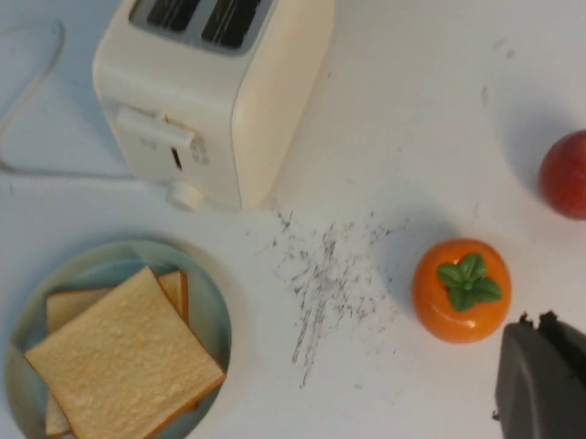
| the persimmon - width (cm) | 7.9 |
| real distance the persimmon at (463, 276) to the plate at (104, 266) (cm) | 32.7 |
